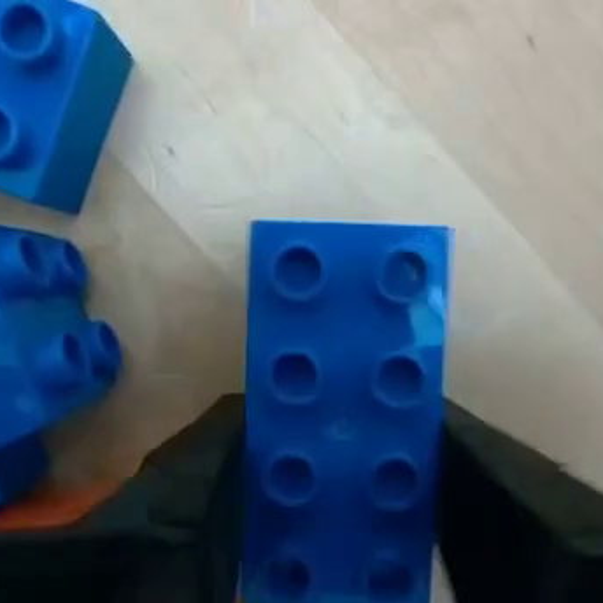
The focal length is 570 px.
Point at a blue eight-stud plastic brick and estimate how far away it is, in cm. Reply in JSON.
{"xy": [344, 412], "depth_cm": 8.4}
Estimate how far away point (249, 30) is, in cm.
10.4
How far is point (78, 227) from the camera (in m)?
0.107
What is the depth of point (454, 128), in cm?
10.5
